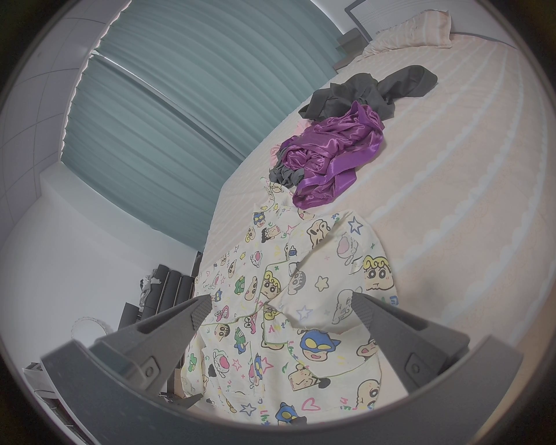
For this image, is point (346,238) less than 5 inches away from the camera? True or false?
false
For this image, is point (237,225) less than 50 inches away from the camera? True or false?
true
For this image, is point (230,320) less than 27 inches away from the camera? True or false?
true
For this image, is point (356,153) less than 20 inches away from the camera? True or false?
true
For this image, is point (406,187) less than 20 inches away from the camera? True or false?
true
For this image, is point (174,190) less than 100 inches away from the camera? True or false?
true
